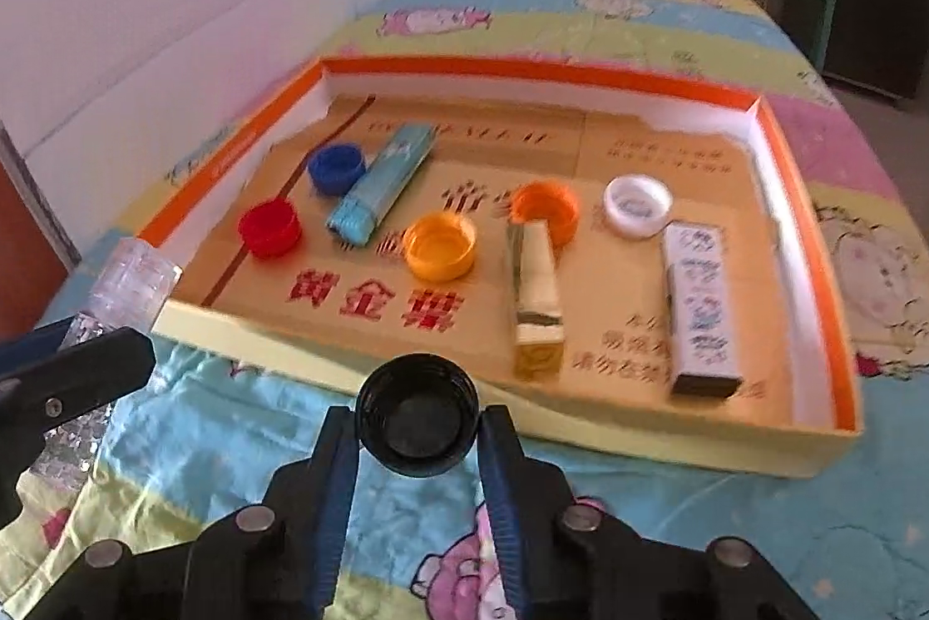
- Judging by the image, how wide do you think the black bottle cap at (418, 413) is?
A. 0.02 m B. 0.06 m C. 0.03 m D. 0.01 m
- C. 0.03 m
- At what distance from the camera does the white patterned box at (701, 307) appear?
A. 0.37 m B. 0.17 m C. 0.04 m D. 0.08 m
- B. 0.17 m
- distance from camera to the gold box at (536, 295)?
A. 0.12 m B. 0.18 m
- B. 0.18 m
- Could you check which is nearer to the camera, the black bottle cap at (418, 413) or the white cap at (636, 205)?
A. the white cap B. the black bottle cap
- B. the black bottle cap
